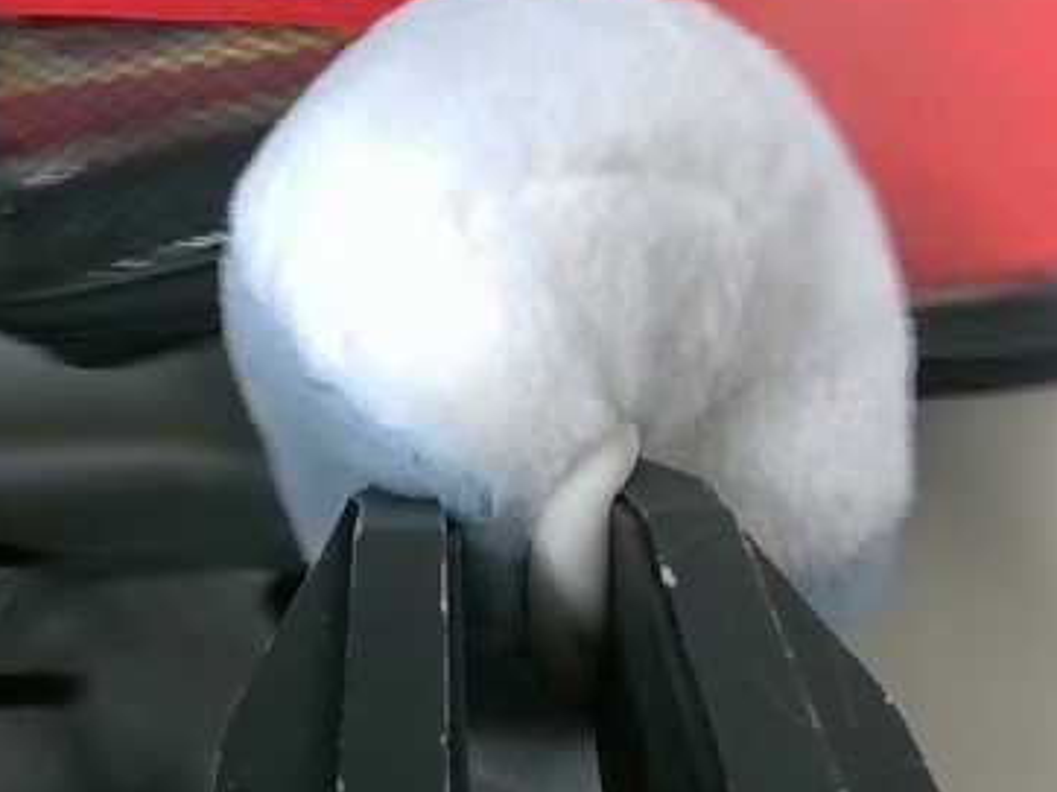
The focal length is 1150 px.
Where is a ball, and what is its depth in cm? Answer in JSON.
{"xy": [564, 258], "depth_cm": 8.5}
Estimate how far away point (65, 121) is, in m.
0.227
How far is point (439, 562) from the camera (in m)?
0.076
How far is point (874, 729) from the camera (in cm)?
6.6
